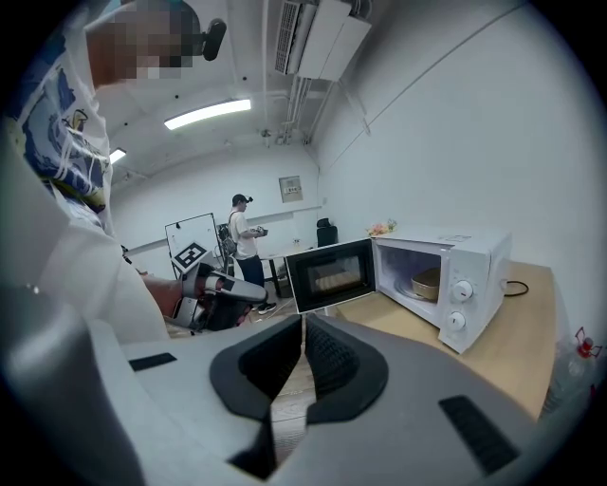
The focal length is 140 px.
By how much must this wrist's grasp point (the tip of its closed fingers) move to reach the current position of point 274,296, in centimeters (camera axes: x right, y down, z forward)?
(-47.2, 83.2, 214.7)

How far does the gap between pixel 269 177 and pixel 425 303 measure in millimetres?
3054

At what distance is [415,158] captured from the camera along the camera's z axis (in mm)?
896

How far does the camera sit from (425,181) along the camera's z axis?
2.899 feet

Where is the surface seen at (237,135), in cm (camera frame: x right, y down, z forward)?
(-125.6, -204.4, 221.0)

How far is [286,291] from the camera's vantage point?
2.31 meters

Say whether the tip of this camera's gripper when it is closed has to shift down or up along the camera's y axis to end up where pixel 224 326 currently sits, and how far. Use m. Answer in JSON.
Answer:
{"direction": "down", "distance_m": 0.090}

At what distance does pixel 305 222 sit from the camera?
3.01 metres

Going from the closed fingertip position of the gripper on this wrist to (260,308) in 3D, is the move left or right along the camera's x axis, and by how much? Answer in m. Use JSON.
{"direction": "left", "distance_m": 0.600}

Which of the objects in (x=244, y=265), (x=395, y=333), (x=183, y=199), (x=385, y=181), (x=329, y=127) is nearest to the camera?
(x=395, y=333)

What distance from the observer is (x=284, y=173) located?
2.82m

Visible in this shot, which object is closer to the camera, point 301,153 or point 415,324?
point 415,324

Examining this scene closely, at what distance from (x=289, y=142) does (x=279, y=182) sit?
973 mm

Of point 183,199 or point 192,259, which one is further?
point 183,199

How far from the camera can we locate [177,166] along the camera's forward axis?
7.430 feet

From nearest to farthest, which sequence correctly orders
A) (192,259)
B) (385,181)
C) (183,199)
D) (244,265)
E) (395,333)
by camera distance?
1. (192,259)
2. (395,333)
3. (385,181)
4. (244,265)
5. (183,199)

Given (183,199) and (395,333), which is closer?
(395,333)

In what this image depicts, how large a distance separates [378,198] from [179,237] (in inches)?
135.44

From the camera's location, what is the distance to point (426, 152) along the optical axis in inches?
31.02

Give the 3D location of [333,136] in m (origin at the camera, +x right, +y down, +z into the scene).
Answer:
(0.486, -1.750, 2.016)

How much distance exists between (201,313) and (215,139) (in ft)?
10.54

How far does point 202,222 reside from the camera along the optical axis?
2.42 m

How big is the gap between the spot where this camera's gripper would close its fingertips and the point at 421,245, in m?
0.38

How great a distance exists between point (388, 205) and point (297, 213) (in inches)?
75.03

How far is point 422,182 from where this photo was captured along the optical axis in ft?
2.99

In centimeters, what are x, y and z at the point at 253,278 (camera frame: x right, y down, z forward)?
(-63.4, 45.4, 173.6)

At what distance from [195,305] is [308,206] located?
2.96 m
